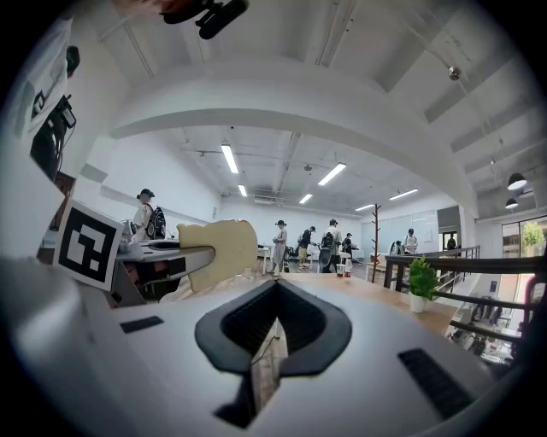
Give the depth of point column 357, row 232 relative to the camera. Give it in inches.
245.9
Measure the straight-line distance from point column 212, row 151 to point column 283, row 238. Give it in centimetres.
314.0
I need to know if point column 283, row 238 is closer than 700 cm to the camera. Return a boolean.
True
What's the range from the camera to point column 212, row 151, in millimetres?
2974
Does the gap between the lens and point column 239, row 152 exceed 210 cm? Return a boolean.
True
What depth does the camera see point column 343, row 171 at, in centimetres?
415.8
